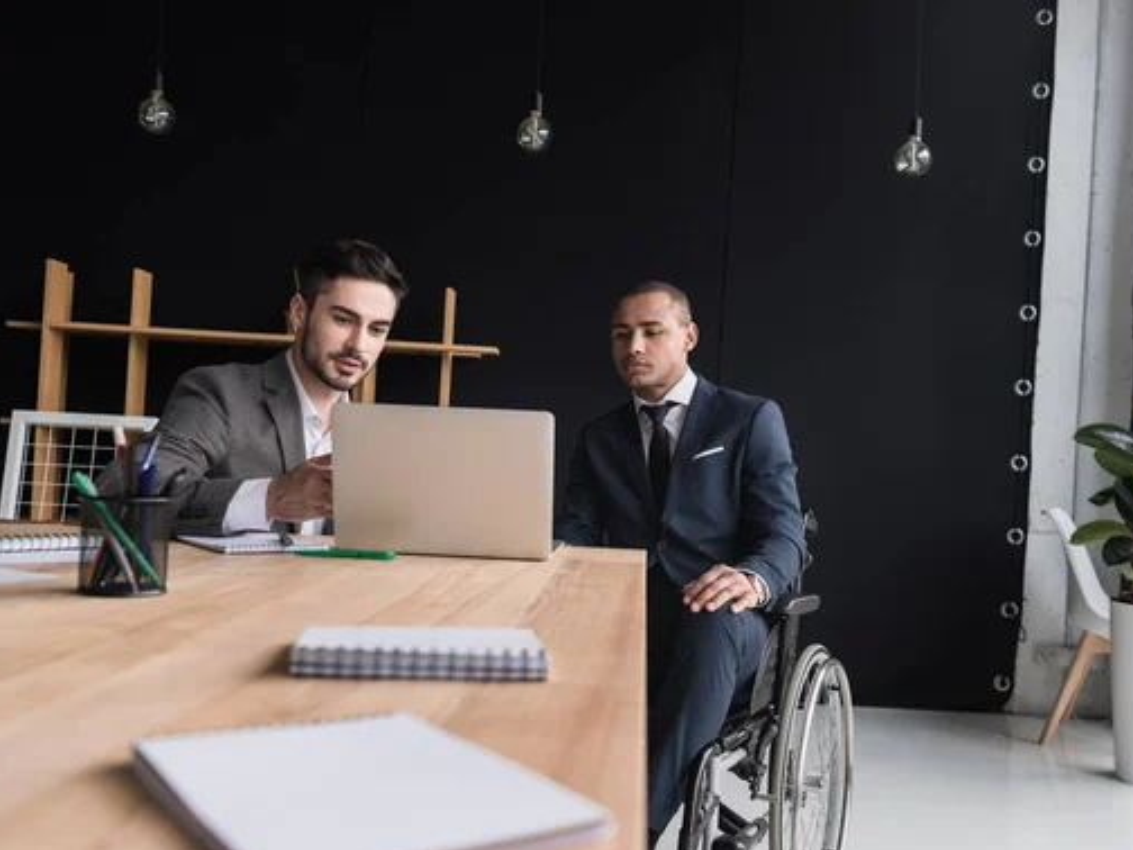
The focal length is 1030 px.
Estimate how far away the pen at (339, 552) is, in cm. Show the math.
Opposite edges: (294, 550), (396, 556)
True size parallel to the image plane ≈ 15.6 cm
Apparent size = √((396 − 294)² + (556 − 550)²) = 102 px
Depth = focal length × true size ÷ apparent size = 1030 × 15.6 ÷ 102 = 157.5 cm
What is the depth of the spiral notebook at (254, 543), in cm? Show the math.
Opposite edges: (182, 542), (330, 539)
True size parallel to the image plane ≈ 23.6 cm
Apparent size = √((330 − 182)² + (542 − 539)²) = 148 px
Depth = focal length × true size ÷ apparent size = 1030 × 23.6 ÷ 148 = 164.2 cm
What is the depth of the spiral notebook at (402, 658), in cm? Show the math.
Opposite edges: (287, 655), (547, 653)
True size parallel to the image plane ≈ 19.3 cm
Apparent size = √((547 − 287)² + (655 − 653)²) = 260 px
Depth = focal length × true size ÷ apparent size = 1030 × 19.3 ÷ 260 = 76.5 cm
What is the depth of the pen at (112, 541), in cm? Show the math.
Opposite edges: (83, 471), (83, 591)
True size parallel to the image plane ≈ 12.5 cm
Apparent size = 591 − 471 = 120 px
Depth = focal length × true size ÷ apparent size = 1030 × 12.5 ÷ 120 = 107.3 cm
